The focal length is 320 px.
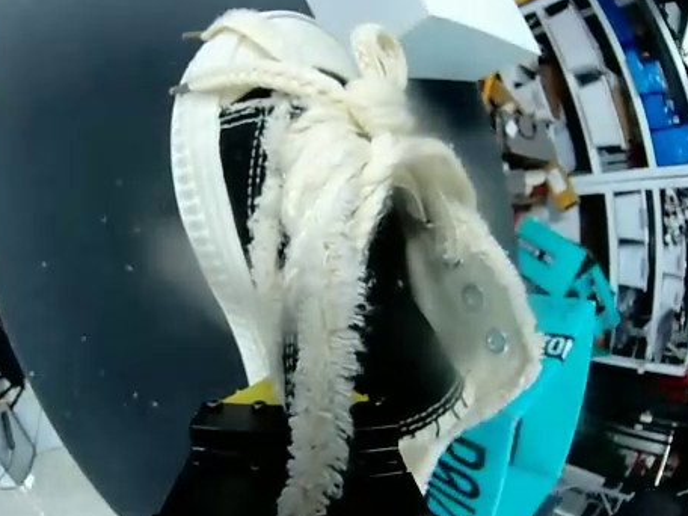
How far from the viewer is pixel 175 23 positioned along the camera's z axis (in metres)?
0.218

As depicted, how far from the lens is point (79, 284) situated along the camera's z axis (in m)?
0.188

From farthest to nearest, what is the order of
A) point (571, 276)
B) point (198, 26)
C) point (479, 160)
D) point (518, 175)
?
1. point (518, 175)
2. point (571, 276)
3. point (479, 160)
4. point (198, 26)

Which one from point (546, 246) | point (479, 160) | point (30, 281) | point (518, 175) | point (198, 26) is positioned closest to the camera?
point (30, 281)

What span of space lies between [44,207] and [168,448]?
0.786 ft

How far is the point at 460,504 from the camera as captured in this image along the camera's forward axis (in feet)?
0.989

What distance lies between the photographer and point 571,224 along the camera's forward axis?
173.2 cm

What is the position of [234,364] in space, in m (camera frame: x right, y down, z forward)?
(-0.094, 0.094, 0.259)

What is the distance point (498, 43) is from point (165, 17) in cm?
36.4

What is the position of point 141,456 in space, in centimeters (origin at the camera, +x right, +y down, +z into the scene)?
(-17.7, 18.5, 20.7)

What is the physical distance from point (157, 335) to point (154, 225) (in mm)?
91

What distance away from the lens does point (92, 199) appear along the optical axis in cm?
19.3

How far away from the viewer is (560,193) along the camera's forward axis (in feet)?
4.836

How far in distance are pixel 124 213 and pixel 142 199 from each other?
0.019 meters

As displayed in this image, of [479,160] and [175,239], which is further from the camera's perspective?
[479,160]

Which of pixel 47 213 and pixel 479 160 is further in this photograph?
pixel 479 160

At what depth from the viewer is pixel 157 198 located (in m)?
0.224

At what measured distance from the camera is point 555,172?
1.467 meters

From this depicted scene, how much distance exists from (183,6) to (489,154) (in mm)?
474

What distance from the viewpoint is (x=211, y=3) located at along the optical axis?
0.773 feet

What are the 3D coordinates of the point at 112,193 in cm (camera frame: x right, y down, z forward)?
(-18.2, -5.2, 20.2)

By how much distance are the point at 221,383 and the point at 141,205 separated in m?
0.167
